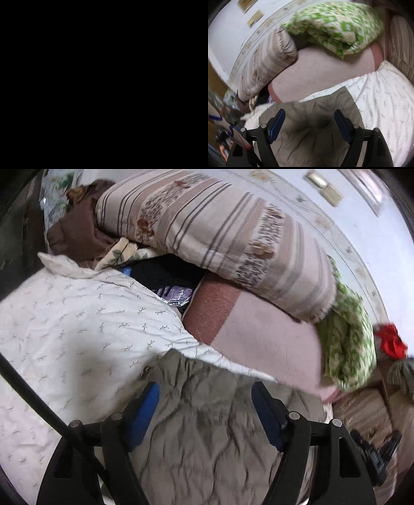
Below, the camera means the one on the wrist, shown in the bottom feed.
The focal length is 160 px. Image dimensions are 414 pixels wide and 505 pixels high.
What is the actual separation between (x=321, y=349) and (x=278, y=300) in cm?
28.3

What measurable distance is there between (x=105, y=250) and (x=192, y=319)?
1.049ft

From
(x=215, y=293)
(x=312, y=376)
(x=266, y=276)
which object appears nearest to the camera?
(x=266, y=276)

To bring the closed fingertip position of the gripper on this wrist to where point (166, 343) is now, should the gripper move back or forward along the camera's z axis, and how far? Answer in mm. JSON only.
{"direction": "forward", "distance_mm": 252}

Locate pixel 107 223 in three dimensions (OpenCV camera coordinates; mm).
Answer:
(-279, -337, 289)

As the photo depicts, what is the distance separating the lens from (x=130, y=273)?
0.40m

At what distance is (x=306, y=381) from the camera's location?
49.2 centimetres

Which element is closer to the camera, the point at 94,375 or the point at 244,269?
the point at 94,375

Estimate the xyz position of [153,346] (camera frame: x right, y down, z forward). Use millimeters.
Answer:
(-121, 10, 357)

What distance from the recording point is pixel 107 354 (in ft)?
0.93

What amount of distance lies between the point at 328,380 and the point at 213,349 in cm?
50.1

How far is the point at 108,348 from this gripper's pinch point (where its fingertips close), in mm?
260

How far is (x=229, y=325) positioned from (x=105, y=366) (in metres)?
0.32

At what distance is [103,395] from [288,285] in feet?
1.55

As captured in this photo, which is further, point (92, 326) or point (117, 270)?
point (117, 270)

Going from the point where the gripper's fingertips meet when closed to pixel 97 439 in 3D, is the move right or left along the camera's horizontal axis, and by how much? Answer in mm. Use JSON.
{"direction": "left", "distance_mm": 57}

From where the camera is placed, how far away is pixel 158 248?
0.36 metres

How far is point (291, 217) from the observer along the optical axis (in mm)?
359

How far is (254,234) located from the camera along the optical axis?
304 millimetres

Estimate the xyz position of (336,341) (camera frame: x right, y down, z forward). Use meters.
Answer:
(0.474, -0.002, 0.432)

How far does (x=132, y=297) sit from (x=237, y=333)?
0.983 ft

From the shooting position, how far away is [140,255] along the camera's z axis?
36.9 centimetres

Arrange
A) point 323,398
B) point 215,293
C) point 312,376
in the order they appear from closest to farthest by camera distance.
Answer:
point 215,293
point 312,376
point 323,398

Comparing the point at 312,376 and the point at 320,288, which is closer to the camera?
the point at 320,288

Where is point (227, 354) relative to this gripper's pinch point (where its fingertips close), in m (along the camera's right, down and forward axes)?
(0.061, 0.002, 0.332)

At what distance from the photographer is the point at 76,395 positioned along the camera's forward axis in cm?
20.4

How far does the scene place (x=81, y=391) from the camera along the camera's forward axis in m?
0.21
